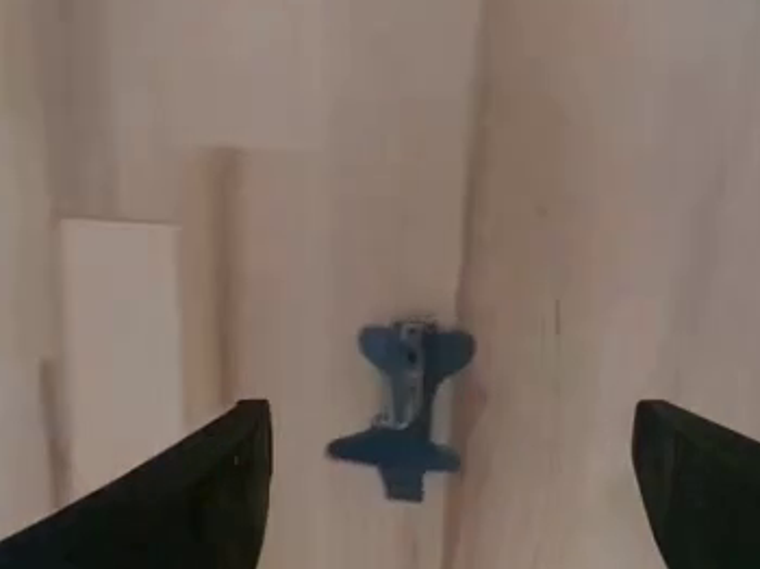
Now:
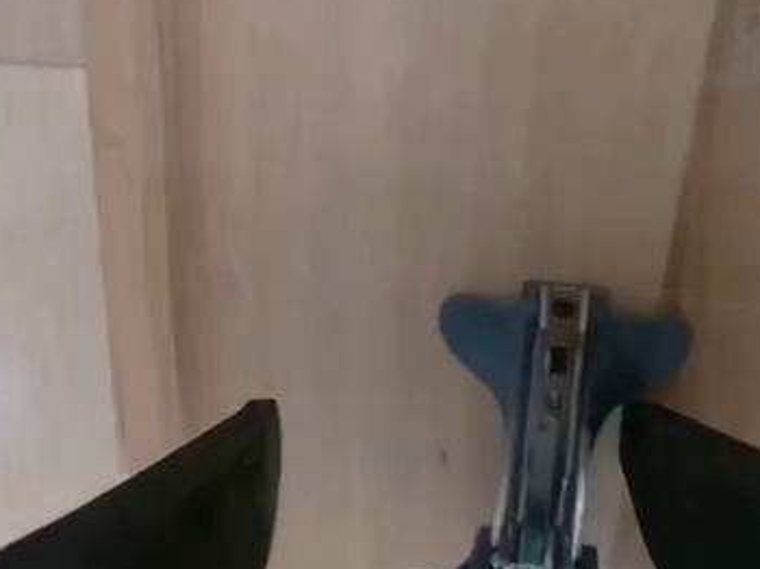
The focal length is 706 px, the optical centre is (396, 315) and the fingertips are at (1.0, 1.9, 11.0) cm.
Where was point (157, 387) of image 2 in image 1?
[207, 394]
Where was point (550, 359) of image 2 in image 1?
[408, 357]
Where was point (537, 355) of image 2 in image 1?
[402, 354]
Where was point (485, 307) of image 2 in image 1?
[378, 330]
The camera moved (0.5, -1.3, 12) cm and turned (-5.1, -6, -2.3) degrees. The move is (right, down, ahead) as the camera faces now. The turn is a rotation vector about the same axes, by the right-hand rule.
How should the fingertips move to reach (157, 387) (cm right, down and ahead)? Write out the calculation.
Same point in image 1: (207, 394)
Lens distortion: small
Corrected for the turn = (207, 394) rotated by (5.1, 6, 2.3) degrees = (284, 324)
Disparity in x = 284 - 157 = 127 px
Pixels from centre = 284 - 396 = -112 px
Depth = (focal length * move right - pixels from centre * move ahead) / disparity = (706 * 0.5 - (-112) * 12) / 127 = (353 - (-1344)) / 127 = 1697 / 127 = 13.4 cm
Right of the camera = (x - centre x) * depth / focal length = (157 - 396) * 13.4 / 706 = -4.5 cm
Down from the camera = (y - centre y) * depth / focal length = (387 - 315) * 13.4 / 706 = 1.4 cm
Offset = (right, down, depth) - fingertips = (-4.5, 1.4, 13.4) - (1.0, 1.9, 11.0) = (-5.5, -0.5, 2.4) cm
Between the fingers? no
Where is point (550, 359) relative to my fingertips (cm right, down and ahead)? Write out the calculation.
Same point in image 1: (408, 357)
Lens distortion: small
Corrected for the turn = (408, 357) rotated by (5.1, 6, 2.3) degrees = (482, 296)
Disparity in x = 482 - 550 = -68 px
Pixels from centre = 482 - 396 = 86 px
Depth = (focal length * move right - pixels from centre * move ahead) / disparity = (706 * 0.5 - 86 * 12) / (-68) = (353 - 1032) / (-68) = -679 / (-68) = 10.0 cm
Right of the camera = (x - centre x) * depth / focal length = (550 - 396) * 10.0 / 706 = 2.2 cm
Down from the camera = (y - centre y) * depth / focal length = (359 - 315) * 10.0 / 706 = 0.6 cm
Offset = (right, down, depth) - fingertips = (2.2, 0.6, 10.0) - (1.0, 1.9, 11.0) = (1.2, -1.3, -1.0) cm
Between the fingers? maybe
